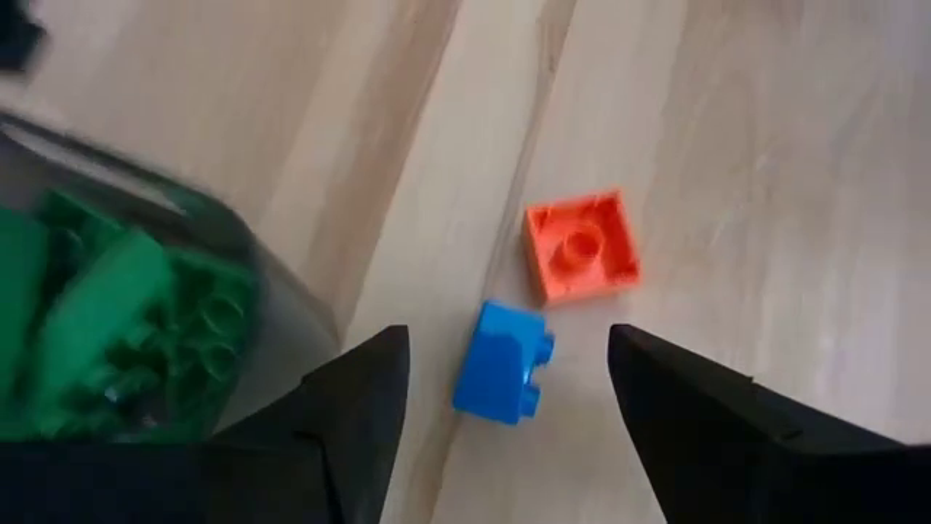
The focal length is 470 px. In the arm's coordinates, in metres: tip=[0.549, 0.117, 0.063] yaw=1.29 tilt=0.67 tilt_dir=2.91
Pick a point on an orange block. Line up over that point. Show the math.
Orange block: pixel (584, 259)
Spot straight below the gripper: (504, 362)
Gap right in the image ≈ 0.027 m
Gap up in the image ≈ 0.033 m
Image right, in the arm's axes = (cos(yaw), sin(yaw)) = (cos(1.29), sin(1.29)) = (0.277, 0.961)
Image up, in the arm's axes = (-sin(yaw), cos(yaw)) = (-0.961, 0.277)
Move = gap right × image right + gap up × image up = 0.027 × (0.277, 0.961) + 0.033 × (-0.961, 0.277) = (-0.024, 0.035) m
Target = tip + move = (0.549, 0.117) + (-0.024, 0.035) = (0.525, 0.152) m
Distance to move = √((-0.024)² + 0.035²) = 0.042 m
Lined up already (within 0.02 m)? 0.042 ≥ 0.02, so no
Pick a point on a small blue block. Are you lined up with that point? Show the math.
Small blue block: pixel (496, 393)
Spot straight below the gripper: (504, 362)
Gap right in the image ≈ -0.003 m
Gap up in the image ≈ -0.009 m
Image right, in the arm's axes = (cos(yaw), sin(yaw)) = (cos(1.29), sin(1.29)) = (0.277, 0.961)
Image up, in the arm's axes = (-sin(yaw), cos(yaw)) = (-0.961, 0.277)
Move = gap right × image right + gap up × image up = -0.003 × (0.277, 0.961) + (-0.009) × (-0.961, 0.277) = (0.008, -0.005) m
Target = tip + move = (0.549, 0.117) + (0.008, -0.005) = (0.557, 0.112) m
Distance to move = √(0.008² + (-0.005)²) = 0.009 m
Lined up (within 0.02 m)? 0.009 < 0.02, so yes
